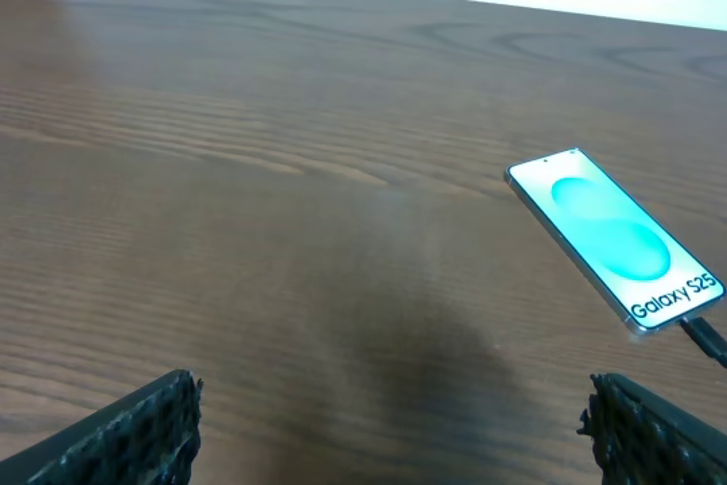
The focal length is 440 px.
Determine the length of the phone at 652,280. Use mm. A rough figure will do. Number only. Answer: 144
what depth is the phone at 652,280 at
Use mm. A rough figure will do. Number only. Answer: 260
